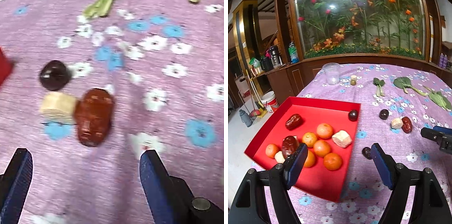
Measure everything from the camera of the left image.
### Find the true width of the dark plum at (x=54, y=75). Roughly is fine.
The span of the dark plum at (x=54, y=75) from edge to edge is 1 in.

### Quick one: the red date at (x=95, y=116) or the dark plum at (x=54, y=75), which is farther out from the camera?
Of the dark plum at (x=54, y=75) and the red date at (x=95, y=116), the one sitting further away is the dark plum.

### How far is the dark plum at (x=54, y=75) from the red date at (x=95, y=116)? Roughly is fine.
As the crow flies, the dark plum at (x=54, y=75) to the red date at (x=95, y=116) is 3 in.

